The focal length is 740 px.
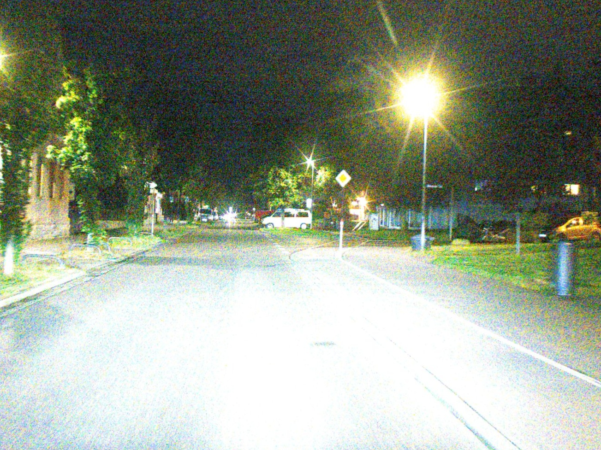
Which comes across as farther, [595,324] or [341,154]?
[341,154]

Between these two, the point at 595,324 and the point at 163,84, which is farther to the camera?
the point at 163,84

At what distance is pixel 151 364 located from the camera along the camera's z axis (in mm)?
7531

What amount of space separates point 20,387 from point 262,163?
6374cm

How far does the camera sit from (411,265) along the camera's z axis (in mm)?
23471

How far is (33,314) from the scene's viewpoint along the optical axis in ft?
36.1

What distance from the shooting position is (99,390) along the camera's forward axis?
643 cm

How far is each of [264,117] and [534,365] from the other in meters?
64.5

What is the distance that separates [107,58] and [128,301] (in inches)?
514

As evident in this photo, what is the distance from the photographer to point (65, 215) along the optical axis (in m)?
36.6

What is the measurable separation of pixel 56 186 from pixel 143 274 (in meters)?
18.0

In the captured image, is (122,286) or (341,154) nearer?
(122,286)

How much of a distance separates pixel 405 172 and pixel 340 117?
61.5ft

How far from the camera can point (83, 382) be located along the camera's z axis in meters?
6.66

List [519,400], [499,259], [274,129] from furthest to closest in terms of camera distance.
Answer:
1. [274,129]
2. [499,259]
3. [519,400]

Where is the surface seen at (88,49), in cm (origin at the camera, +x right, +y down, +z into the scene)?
(-685, -539, 2362)

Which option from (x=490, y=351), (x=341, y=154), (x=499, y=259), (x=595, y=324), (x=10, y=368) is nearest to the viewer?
(x=10, y=368)

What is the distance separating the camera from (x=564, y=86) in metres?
49.3

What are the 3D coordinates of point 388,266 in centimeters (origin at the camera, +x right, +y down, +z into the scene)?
(261, 118, 2229)

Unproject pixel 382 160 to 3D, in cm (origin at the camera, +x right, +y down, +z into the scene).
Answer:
(549, -420, 5071)

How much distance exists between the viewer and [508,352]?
8554 millimetres

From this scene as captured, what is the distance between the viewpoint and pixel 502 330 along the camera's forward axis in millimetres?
10238

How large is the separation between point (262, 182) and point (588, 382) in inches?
2514
